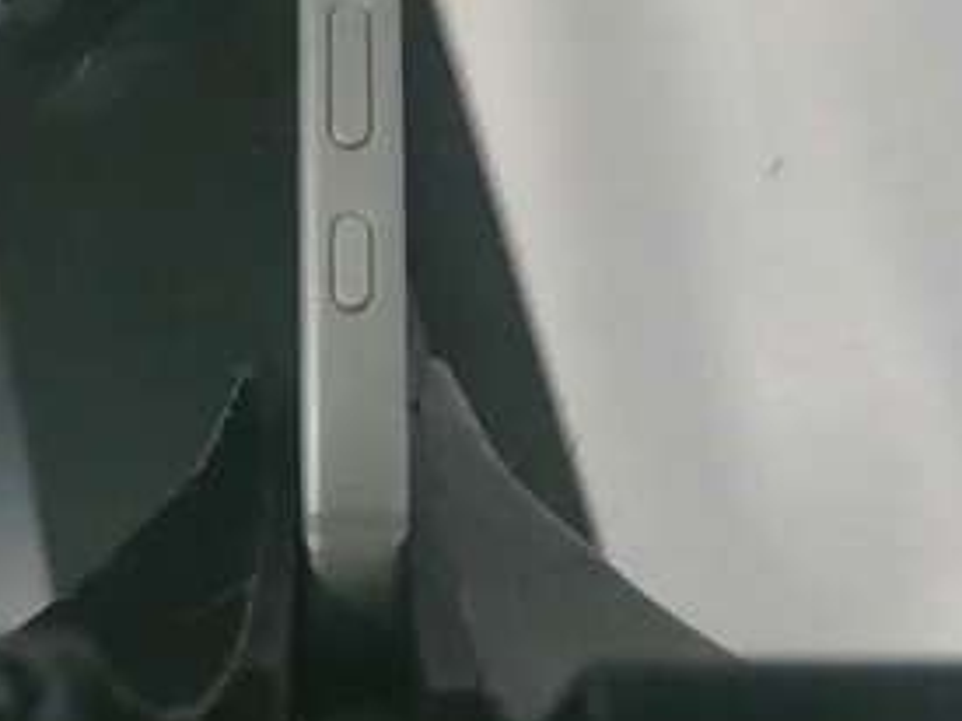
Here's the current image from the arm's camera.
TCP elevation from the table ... 230mm
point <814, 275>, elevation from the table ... 0mm
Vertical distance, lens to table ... 372mm
